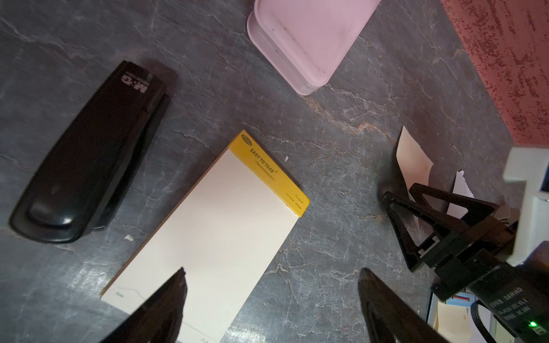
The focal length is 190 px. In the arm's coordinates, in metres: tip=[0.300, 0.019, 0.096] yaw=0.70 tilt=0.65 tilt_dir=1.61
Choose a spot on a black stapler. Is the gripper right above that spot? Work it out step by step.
Black stapler: pixel (89, 153)
Where the gripper would land: (235, 237)
Error right in the picture ≈ -0.085 m
Error up in the picture ≈ 0.059 m
Picture right, in the arm's axes = (cos(yaw), sin(yaw)) = (cos(0.70), sin(0.70)) = (0.765, 0.644)
Picture up, in the arm's axes = (-sin(yaw), cos(yaw)) = (-0.644, 0.765)
Move = error right × picture right + error up × picture up = -0.085 × (0.765, 0.644) + 0.059 × (-0.644, 0.765) = (-0.103, -0.010) m
Target = tip + move = (0.300, 0.019) + (-0.103, -0.010) = (0.197, 0.009) m
Length of the move = √((-0.103)² + (-0.010)²) = 0.103 m
Lined up (within 0.02 m)? 0.103 ≥ 0.02, so no
